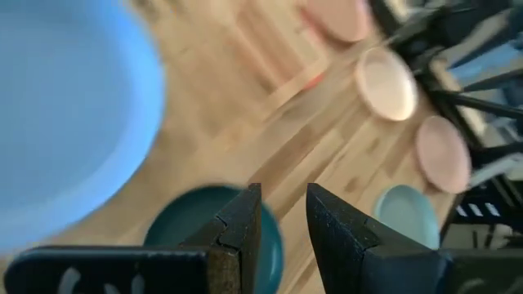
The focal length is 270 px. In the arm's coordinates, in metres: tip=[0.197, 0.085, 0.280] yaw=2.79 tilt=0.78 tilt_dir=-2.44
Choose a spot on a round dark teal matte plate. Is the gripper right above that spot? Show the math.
Round dark teal matte plate: at (191, 211)
Where the gripper would land: (179, 222)
Gap right in the picture ~ 0.016 m
Gap up in the picture ~ 0.015 m
Picture right, in the arm's axes = (cos(yaw), sin(yaw)) = (cos(2.79), sin(2.79)) = (-0.939, 0.344)
Picture up, in the arm's axes = (-sin(yaw), cos(yaw)) = (-0.344, -0.939)
Move = gap right * picture right + gap up * picture up = 0.016 * (-0.939, 0.344) + 0.015 * (-0.344, -0.939) = (-0.020, -0.009) m
Target = tip + move = (0.197, 0.085) + (-0.020, -0.009) = (0.177, 0.076) m
Length of the move = sqrt((-0.020)**2 + (-0.009)**2) = 0.022 m
Lined up (within 0.02 m)? 0.022 >= 0.02, so no
